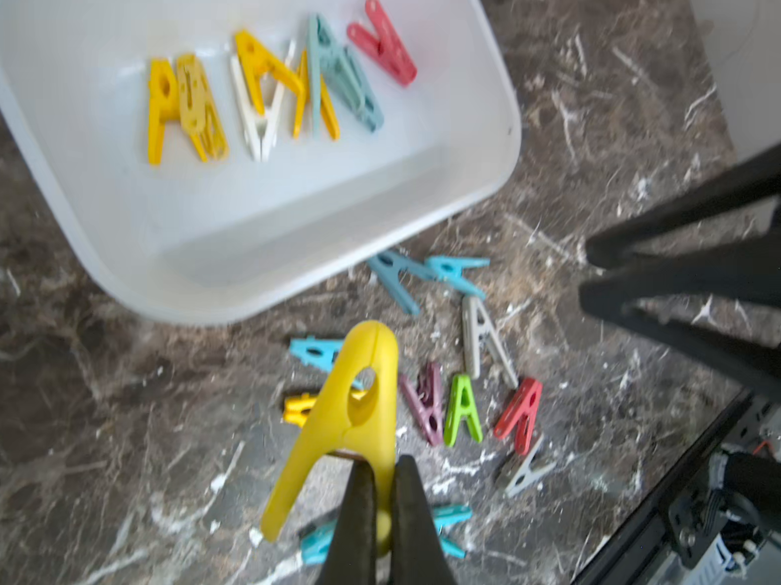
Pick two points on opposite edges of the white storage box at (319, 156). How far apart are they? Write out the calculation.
Real size ≈ 23.9 cm
Opposite edges: (22, 156), (519, 156)
Size in the image = 519 − 22 = 497 px
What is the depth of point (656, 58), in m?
0.385
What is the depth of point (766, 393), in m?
0.108
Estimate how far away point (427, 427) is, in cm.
23.5
